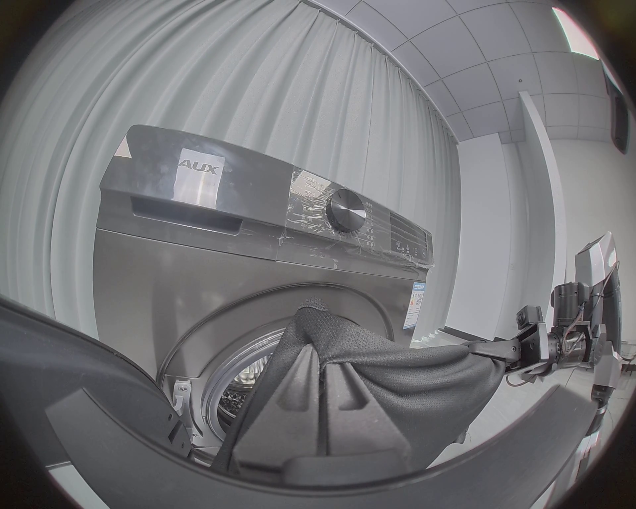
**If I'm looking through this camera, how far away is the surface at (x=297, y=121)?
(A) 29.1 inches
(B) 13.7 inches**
A

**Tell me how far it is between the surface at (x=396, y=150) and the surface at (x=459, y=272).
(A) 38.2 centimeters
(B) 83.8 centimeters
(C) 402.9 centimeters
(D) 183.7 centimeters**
D

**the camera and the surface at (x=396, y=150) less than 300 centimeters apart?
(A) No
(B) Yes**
B

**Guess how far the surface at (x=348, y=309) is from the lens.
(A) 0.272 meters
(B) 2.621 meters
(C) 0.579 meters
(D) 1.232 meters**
A

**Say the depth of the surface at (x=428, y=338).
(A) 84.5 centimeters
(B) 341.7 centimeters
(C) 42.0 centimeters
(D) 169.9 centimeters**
D

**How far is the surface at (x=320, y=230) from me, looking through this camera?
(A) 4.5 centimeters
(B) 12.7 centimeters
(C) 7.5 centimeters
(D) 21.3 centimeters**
D

